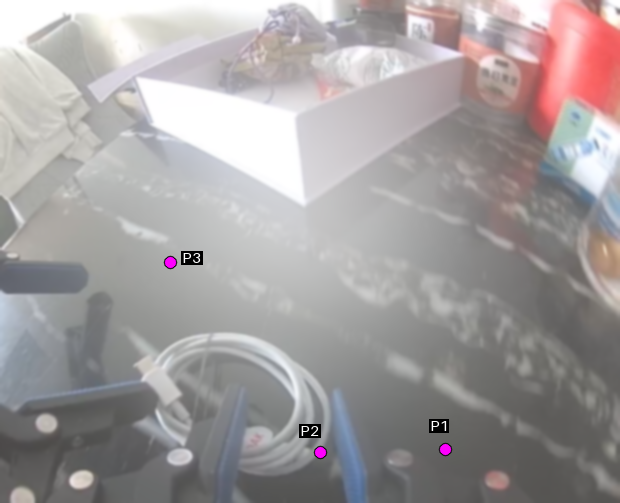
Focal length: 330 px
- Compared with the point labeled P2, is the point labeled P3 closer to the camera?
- no
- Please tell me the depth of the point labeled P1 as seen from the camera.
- 109 millimeters
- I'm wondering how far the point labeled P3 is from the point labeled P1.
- 171 millimeters
